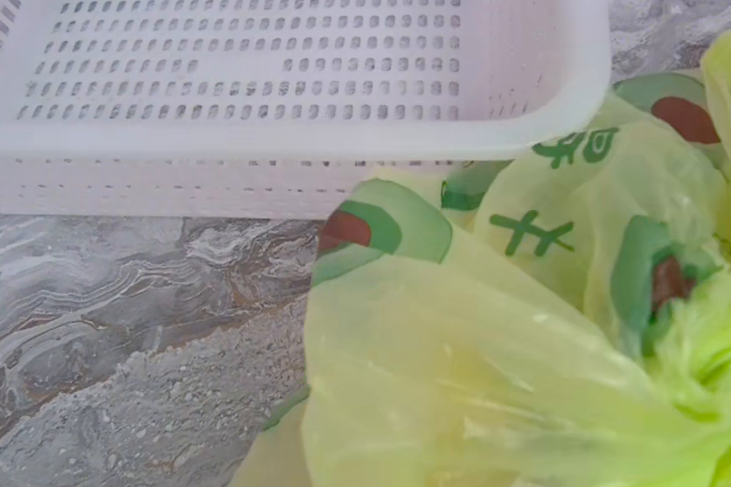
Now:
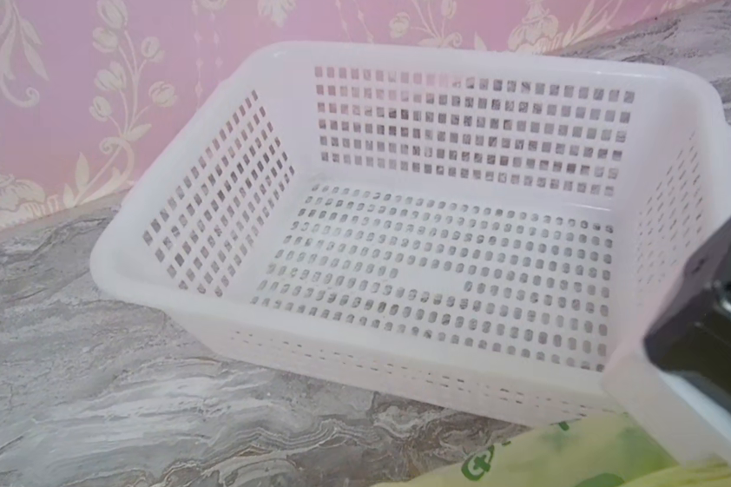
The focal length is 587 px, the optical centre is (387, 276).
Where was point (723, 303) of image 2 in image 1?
moved
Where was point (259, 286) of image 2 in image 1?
[16, 115]
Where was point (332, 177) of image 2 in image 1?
out of view
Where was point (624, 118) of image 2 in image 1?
out of view
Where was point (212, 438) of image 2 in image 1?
out of view
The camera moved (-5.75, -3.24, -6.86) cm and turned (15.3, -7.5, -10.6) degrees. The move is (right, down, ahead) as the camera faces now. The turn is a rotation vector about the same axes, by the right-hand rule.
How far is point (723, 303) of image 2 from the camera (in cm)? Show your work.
Same point in image 1: it moved, so can't triangulate
Depth ≈ 10.8 cm
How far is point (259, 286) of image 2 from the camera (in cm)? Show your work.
Same point in image 1: (16, 115)
Lens distortion: small, but non-square pixels can throw off triangulation
Depth ≈ 44.6 cm
